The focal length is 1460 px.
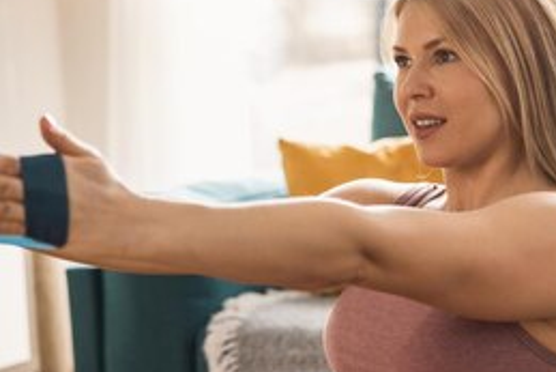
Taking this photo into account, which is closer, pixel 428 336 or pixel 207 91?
pixel 428 336

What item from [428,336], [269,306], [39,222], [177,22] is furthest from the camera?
[177,22]

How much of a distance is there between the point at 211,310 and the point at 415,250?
1.78m

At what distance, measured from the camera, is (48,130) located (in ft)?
3.57

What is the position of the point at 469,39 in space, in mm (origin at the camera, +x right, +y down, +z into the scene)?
(179, -137, 1376)

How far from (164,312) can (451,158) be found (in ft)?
5.08

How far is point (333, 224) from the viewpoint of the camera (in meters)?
1.14

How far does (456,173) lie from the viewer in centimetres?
148

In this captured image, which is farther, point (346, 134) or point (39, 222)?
point (346, 134)

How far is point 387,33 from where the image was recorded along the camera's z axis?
1617 mm

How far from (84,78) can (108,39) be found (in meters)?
0.19

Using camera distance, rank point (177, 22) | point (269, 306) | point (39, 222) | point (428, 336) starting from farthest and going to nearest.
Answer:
point (177, 22)
point (269, 306)
point (428, 336)
point (39, 222)

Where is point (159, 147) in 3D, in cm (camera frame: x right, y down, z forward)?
(-34, -11, 416)

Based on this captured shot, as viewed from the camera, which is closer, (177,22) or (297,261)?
(297,261)

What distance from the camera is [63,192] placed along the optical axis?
105cm

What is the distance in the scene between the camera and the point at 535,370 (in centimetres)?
133

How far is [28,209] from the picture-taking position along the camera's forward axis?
1.03 m

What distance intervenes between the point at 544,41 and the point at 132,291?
1681 mm

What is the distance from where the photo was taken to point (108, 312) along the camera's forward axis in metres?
2.99

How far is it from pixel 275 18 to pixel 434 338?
309cm

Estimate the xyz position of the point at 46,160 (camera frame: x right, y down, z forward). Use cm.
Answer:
(-17, -2, 106)

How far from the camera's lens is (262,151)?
4.37 meters

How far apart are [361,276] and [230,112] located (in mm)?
3054
